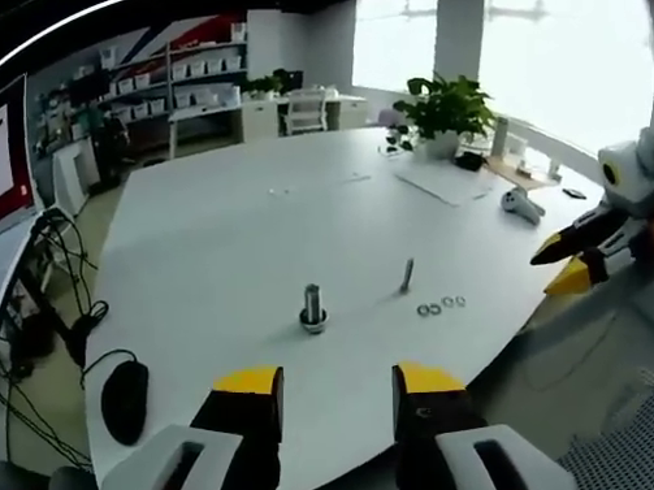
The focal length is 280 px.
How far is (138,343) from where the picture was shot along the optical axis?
12.20 inches

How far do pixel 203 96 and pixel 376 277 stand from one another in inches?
211.29

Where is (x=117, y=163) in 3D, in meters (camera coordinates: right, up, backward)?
(-3.324, 1.288, -3.274)

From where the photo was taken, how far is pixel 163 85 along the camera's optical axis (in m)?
3.874

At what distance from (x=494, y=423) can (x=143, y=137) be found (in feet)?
18.906

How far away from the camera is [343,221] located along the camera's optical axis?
0.584m

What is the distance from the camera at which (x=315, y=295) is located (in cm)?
32.2

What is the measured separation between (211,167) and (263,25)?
5.576 m

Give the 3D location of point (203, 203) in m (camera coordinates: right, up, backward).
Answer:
(-0.320, 0.107, -0.656)

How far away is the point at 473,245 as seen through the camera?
0.522 meters

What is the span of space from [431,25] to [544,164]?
107.95 inches

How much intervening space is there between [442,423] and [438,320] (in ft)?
1.090

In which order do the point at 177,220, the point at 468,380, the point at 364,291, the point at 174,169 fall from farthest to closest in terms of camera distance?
the point at 174,169
the point at 177,220
the point at 364,291
the point at 468,380

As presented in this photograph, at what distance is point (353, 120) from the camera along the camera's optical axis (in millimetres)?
3426

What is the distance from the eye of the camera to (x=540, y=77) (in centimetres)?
159.9

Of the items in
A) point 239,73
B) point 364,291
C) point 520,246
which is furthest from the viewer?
point 239,73

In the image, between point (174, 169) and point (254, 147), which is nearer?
point (174, 169)

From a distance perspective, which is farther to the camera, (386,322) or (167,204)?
(167,204)

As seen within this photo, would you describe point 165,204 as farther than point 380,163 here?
No

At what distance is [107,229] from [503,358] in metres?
3.031

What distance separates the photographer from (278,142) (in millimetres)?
1138

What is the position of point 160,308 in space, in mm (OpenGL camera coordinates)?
(-263, -100, -368)

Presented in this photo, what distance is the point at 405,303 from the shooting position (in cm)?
39.4
